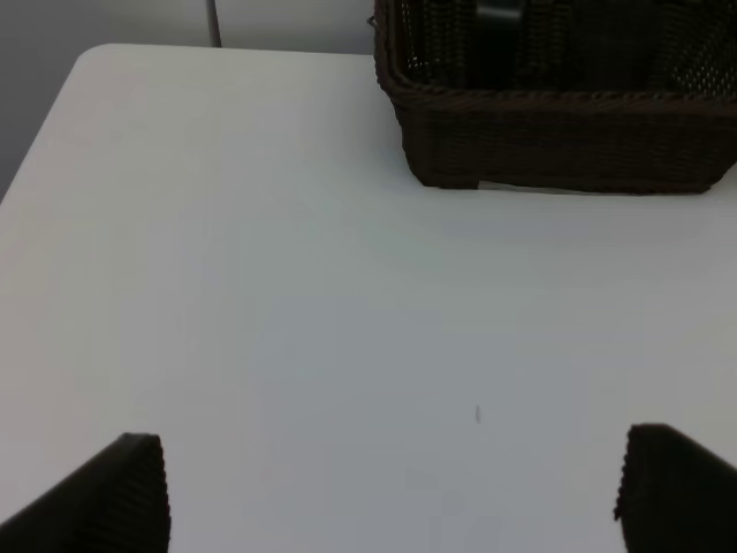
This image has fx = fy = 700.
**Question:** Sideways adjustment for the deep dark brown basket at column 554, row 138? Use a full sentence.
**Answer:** The side offset from the fingertips to the deep dark brown basket at column 554, row 138 works out to 12.3 centimeters right.

